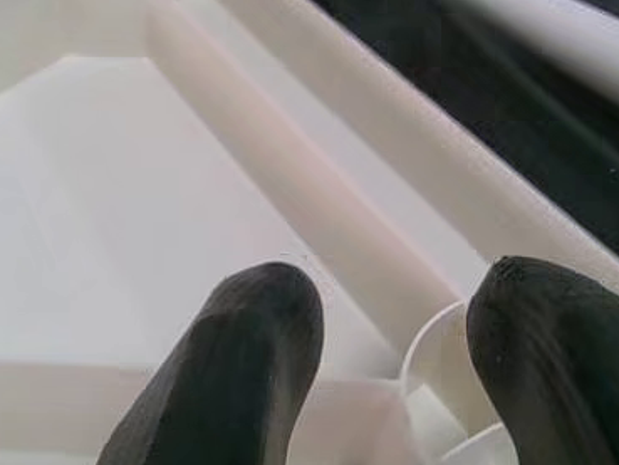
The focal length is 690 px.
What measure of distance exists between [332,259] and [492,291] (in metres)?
0.104

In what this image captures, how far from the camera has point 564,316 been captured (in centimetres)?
7.3

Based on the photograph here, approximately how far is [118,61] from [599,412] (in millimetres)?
247

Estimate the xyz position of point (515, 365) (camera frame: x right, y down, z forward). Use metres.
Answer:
(0.025, 0.016, 0.082)

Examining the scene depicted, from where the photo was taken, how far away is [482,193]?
0.199 m

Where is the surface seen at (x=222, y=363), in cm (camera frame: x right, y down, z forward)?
(-0.9, 1.3, 6.9)

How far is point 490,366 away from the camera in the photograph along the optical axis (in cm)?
9.2

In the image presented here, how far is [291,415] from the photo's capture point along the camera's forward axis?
83 millimetres

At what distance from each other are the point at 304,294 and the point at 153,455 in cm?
3.9

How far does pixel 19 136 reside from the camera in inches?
8.99

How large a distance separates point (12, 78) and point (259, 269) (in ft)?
0.614

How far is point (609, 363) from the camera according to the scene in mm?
65

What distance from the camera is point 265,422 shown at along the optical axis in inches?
2.61

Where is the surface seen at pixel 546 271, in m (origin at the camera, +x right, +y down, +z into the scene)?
(0.031, 0.005, 0.088)

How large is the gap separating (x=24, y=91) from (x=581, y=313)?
22.9cm

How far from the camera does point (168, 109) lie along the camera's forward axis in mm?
250

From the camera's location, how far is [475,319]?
0.099 metres

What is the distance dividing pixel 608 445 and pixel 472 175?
14.8 centimetres
